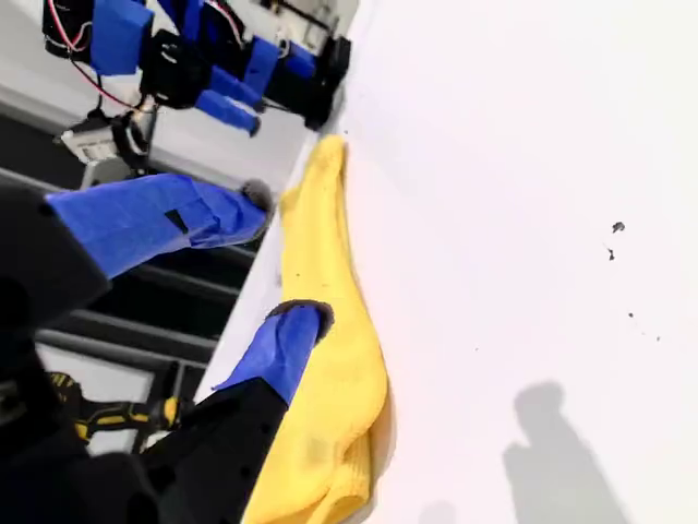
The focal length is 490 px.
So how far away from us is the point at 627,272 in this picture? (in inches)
I'd say 5.6 inches.

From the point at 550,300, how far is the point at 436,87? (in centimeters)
I get 18.5 centimeters.

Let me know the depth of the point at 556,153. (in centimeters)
Roughly 18.3 centimeters from the viewpoint.

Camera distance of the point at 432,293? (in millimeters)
It's about 231 millimeters away.

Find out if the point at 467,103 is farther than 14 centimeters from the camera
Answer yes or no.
yes

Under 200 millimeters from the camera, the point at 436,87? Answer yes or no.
no

